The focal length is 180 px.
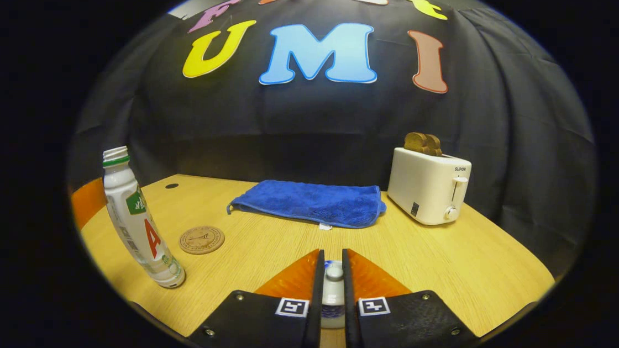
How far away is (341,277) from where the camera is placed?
3.87 inches

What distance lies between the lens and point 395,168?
448 millimetres

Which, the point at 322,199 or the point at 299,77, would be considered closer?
the point at 322,199

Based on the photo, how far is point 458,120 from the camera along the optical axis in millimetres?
463

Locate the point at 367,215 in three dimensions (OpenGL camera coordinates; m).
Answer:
(0.115, -0.093, -0.330)

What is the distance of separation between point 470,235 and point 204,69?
1.007m

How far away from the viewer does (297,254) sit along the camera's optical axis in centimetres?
24.3

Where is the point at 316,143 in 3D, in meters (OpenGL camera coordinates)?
(0.022, 0.107, -0.536)

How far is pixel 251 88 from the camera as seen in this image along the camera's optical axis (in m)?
0.509

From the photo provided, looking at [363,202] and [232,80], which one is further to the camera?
[232,80]

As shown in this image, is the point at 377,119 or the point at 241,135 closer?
the point at 377,119

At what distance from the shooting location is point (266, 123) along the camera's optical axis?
53.6cm

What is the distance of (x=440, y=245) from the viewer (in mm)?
228

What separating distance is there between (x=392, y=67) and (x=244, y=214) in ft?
2.154

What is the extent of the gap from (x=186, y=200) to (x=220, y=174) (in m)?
0.214

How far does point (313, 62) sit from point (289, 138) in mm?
296

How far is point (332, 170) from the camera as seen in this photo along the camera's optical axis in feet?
1.821
